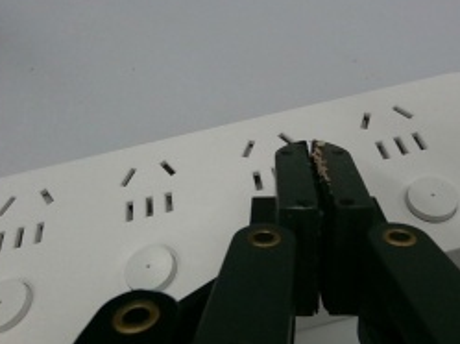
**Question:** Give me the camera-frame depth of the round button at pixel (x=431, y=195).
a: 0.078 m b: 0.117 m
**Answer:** b

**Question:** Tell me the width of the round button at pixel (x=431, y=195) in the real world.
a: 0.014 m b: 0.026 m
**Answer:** a

